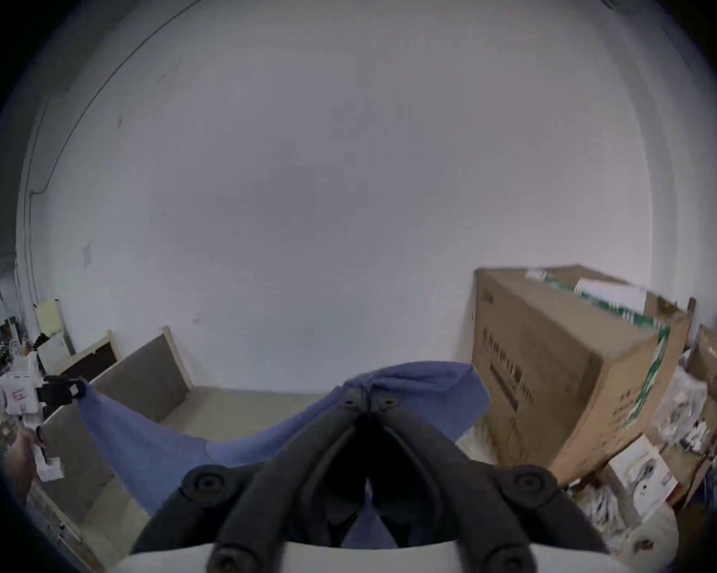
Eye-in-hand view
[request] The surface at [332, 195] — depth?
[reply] About 75.2 cm.
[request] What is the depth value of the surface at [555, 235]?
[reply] About 71.6 cm.
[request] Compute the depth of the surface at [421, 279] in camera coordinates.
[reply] About 81.2 cm.
